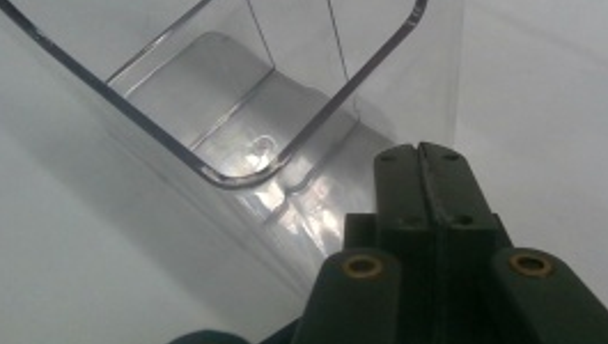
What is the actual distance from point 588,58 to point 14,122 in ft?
0.738

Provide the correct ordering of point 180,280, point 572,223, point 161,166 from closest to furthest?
point 572,223
point 180,280
point 161,166

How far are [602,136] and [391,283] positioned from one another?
12.6 cm

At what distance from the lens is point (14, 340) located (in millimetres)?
169

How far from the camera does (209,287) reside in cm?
16.1

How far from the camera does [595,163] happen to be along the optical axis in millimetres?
150

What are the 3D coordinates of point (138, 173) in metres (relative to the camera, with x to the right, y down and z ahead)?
(-0.058, 0.000, 0.189)

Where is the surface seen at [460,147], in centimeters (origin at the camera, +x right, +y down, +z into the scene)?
(5.3, -0.8, 16.4)

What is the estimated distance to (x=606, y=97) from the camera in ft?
0.525

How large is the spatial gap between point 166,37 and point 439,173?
163 mm

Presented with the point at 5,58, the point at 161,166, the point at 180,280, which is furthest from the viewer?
the point at 5,58

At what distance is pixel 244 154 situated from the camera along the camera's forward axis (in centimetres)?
18.1

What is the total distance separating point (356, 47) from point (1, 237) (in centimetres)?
14.6

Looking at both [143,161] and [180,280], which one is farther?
[143,161]

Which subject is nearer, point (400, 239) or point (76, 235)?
point (400, 239)

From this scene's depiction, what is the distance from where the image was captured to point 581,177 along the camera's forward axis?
0.149 m

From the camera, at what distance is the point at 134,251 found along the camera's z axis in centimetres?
17.4

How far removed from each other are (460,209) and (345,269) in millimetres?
23

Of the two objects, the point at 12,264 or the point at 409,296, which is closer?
the point at 409,296

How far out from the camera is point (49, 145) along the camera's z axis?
0.675ft

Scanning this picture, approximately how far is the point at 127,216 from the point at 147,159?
0.022m

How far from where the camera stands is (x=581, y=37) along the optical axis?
174 millimetres

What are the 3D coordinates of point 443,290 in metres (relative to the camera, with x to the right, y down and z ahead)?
(0.022, 0.018, 0.076)
